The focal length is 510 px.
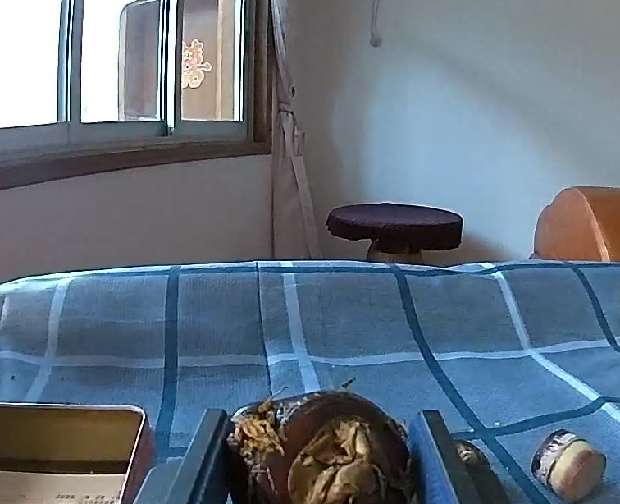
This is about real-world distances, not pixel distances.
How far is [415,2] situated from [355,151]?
89.1cm

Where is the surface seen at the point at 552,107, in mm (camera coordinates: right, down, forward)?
(1220, -751, 2282)

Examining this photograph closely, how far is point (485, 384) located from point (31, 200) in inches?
48.67

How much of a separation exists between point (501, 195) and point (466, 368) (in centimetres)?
230.0

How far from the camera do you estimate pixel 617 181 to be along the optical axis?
2.239 meters

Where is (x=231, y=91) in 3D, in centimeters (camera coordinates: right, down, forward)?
(-38.1, -78.7, 236.5)

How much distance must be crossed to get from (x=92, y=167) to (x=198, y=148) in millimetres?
589

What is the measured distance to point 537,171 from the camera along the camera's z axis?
7.830 feet

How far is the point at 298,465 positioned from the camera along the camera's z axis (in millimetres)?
96

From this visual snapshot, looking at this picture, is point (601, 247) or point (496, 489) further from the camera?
point (601, 247)

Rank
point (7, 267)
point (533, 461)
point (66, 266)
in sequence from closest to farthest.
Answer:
1. point (533, 461)
2. point (7, 267)
3. point (66, 266)

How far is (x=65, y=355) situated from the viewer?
14.40 inches

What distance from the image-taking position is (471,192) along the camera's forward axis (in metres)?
2.536

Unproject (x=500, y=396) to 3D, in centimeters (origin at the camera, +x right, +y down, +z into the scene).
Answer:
(14.2, 10.5, 34.6)

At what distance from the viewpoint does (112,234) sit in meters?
1.527

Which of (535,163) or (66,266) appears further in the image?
(535,163)

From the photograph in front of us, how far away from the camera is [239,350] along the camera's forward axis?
390 mm

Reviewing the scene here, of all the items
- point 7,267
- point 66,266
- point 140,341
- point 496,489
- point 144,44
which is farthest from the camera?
point 144,44

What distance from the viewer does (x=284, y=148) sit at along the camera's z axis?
252.2 centimetres

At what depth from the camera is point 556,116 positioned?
7.497 feet

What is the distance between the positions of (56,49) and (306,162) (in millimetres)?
1655

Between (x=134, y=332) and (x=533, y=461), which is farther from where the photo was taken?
(x=134, y=332)

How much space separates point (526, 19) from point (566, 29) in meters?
0.215
